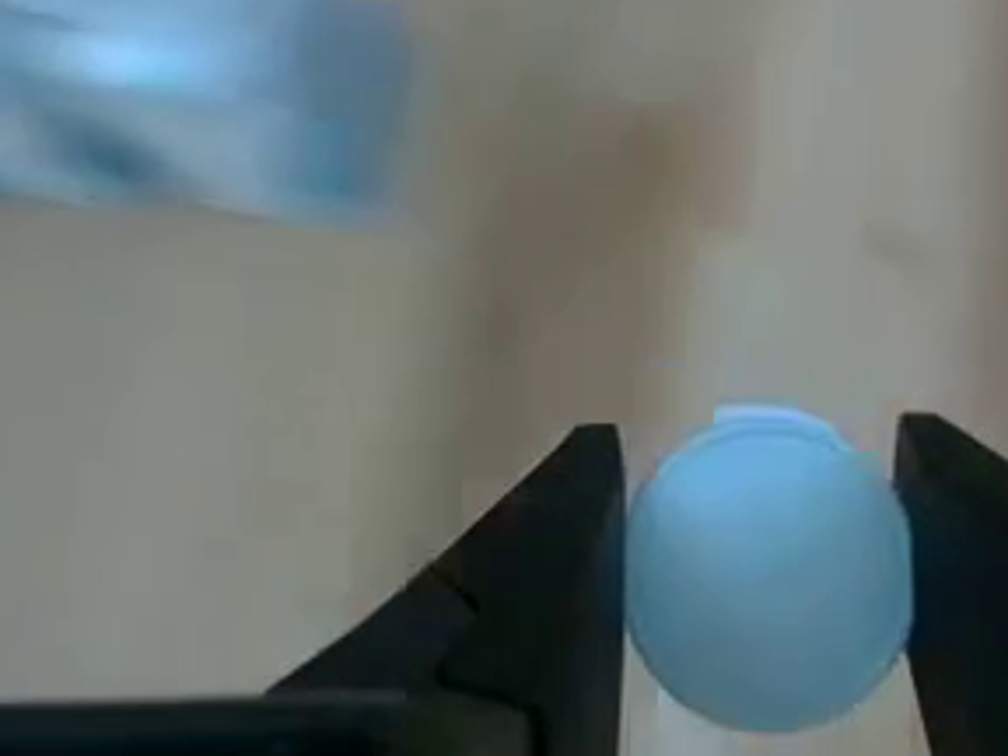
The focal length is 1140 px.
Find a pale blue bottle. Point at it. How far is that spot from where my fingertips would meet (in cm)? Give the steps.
Where the fingertips would meet: pixel (746, 481), depth ≈ 11.0 cm
Pale blue bottle: pixel (761, 568), depth ≈ 9.4 cm
Ahead = object depth - fingertip depth = 9.4 - 11.0 = -1.6 cm
Right of the fingertips ≈ 0.0 cm
Down from the fingertips ≈ 0.5 cm
Distance = sqrt(ahead^2 + right^2 + down^2) = sqrt((-1.6)^2 + 0.0^2 + 0.5^2) = 1.7 cm
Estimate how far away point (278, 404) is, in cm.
38.2
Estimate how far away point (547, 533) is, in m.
0.081
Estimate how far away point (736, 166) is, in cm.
38.2
